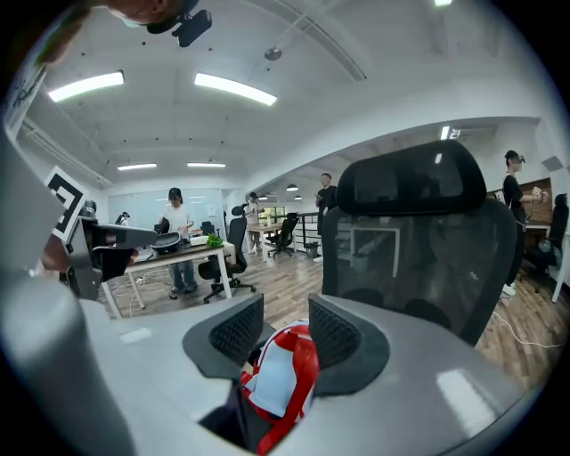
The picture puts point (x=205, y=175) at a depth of 4.73 m.
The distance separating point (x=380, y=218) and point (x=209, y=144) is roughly 5.35 m.
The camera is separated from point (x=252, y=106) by 2.53 m.
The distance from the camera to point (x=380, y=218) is 0.32 m.
